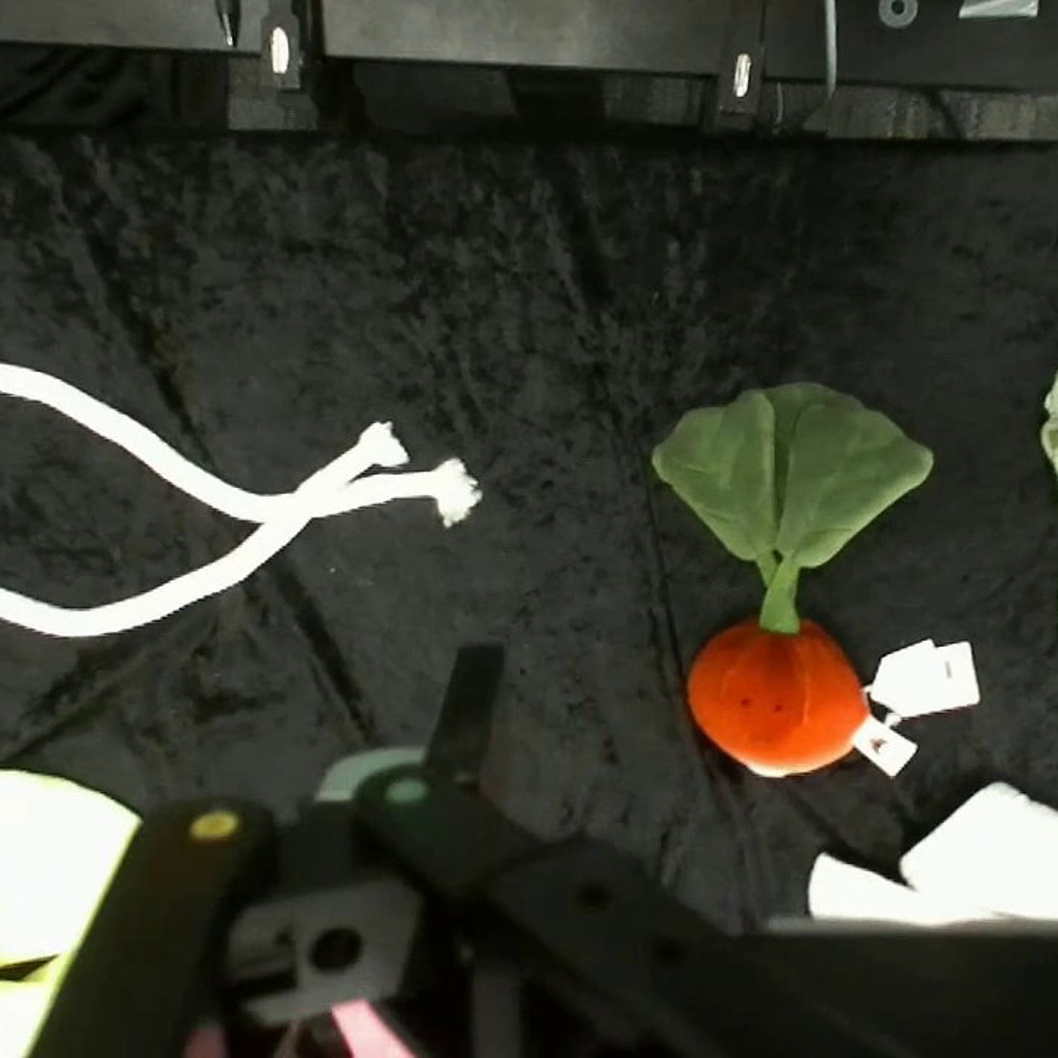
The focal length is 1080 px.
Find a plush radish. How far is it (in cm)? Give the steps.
Pixel: (776, 698)
Edges: (718, 746), (812, 383)
Span in the image = √((812 - 718)² + (746 - 383)²) = 375 px
True span ≈ 18.0 cm
Distance from the camera = focal length × true span / span in the image = 1080 × 18.0 / 375 = 51.8 cm
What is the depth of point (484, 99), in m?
0.579
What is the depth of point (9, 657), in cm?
57.1
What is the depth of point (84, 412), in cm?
54.4
